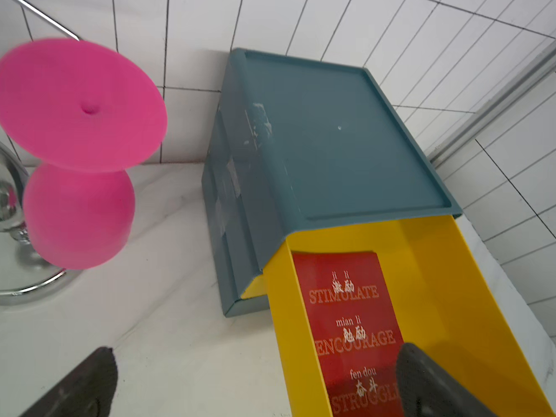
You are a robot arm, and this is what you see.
### How much do the fingers need to go left or right to get in line with the postcards at <351, 326>? Use cm. Format: JSON Count right as positive.
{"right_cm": 8.9}

### Distance from the jaw tips to the postcards at <351, 326> along the approach axis? Use cm. Format: JSON
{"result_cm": 10.5}

